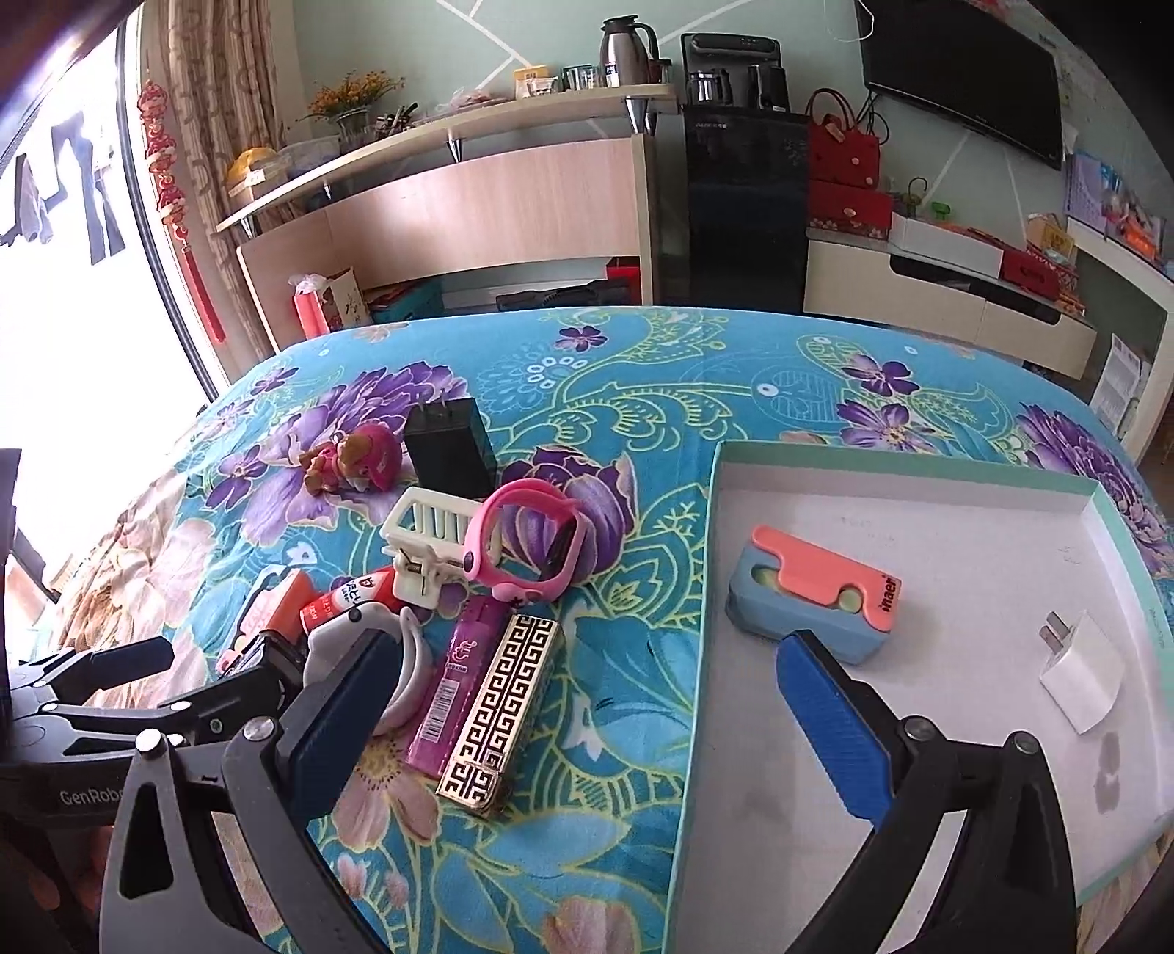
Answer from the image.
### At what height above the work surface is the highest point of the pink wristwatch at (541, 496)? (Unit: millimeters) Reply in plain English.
Its top is 30 millimetres up.

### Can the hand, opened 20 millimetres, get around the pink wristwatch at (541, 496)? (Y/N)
N

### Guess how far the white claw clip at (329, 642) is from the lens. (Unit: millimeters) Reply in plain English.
I'd estimate 155 millimetres.

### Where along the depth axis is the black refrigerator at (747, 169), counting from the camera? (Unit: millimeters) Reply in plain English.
Approximately 852 millimetres.

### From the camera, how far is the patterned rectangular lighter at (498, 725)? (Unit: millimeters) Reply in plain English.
Roughly 141 millimetres from the viewpoint.

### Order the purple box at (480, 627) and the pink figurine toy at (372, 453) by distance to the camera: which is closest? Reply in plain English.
The purple box is the nearer one.

